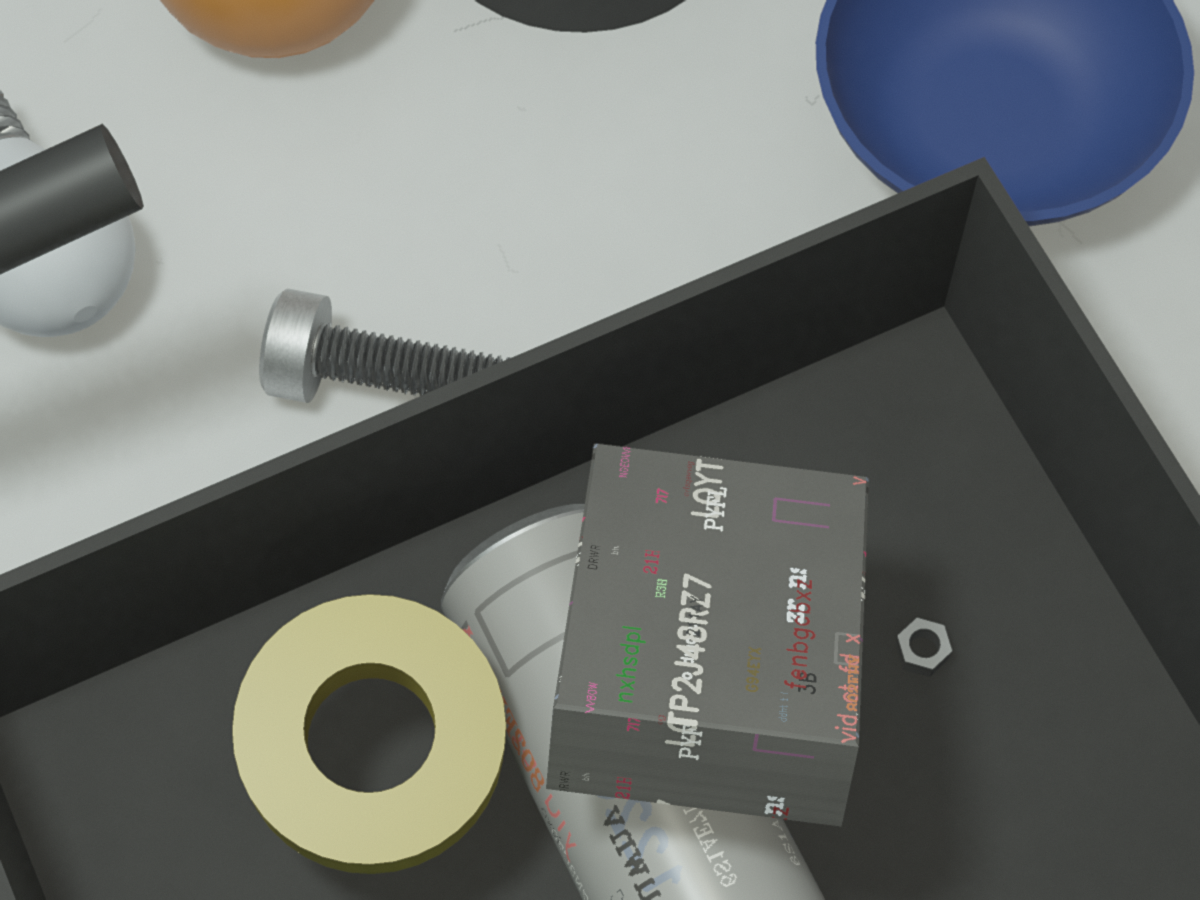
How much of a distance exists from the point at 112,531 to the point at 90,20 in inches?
8.56

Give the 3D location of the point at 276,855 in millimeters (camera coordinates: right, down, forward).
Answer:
(-84, 105, 651)

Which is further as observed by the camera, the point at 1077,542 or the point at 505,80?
the point at 505,80

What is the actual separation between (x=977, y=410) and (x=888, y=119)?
0.097 metres

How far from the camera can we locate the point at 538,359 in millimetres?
631

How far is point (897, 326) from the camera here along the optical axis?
716 mm

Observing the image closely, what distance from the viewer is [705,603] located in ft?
1.901

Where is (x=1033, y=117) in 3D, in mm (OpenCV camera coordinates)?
(128, -98, 745)

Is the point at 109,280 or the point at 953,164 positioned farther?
the point at 953,164

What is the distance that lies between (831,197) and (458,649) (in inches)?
7.93

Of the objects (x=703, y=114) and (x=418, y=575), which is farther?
(x=703, y=114)

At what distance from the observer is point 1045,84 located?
750 mm

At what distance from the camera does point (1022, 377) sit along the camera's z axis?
0.684 m

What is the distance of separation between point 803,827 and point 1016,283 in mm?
153

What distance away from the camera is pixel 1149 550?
0.649 metres

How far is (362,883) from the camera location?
0.648m

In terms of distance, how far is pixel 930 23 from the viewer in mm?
755

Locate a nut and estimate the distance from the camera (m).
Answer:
(925, 632), 0.673 m

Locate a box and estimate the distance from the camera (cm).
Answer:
(714,637), 57.2 cm
